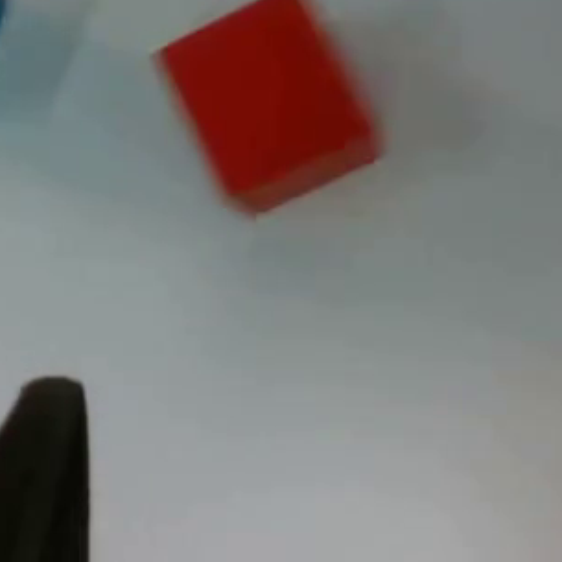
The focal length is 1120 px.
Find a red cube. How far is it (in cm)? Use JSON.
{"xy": [275, 109], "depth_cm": 31.4}
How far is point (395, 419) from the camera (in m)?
0.339
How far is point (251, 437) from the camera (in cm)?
34.8
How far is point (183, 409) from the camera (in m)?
0.354
